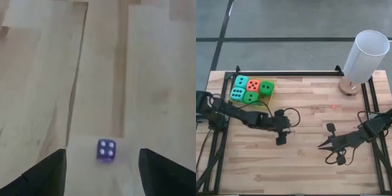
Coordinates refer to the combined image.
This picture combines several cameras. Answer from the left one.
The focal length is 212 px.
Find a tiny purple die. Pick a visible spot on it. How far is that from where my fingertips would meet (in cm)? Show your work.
Where the fingertips would meet: pixel (104, 156), depth ≈ 11.0 cm
Tiny purple die: pixel (106, 149), depth ≈ 15.9 cm
Forward = object depth - fingertip depth = 15.9 - 11.0 = 4.9 cm
Right of the fingertips ≈ 0.6 cm
Down from the fingertips ≈ 0.4 cm
Distance = sqrt(forward^2 + right^2 + down^2) = sqrt(4.9^2 + 0.6^2 + 0.4^2) = 5.0 cm
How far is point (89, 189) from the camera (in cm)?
15.2
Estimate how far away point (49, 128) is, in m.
0.172
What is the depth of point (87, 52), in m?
0.204
